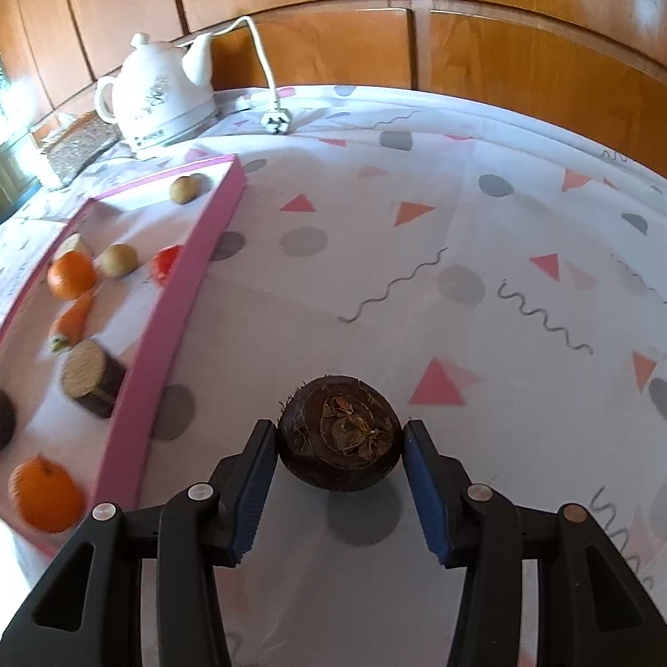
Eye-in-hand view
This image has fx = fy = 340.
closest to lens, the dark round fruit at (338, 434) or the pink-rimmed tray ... dark round fruit
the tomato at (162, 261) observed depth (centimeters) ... 18
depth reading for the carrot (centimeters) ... 17
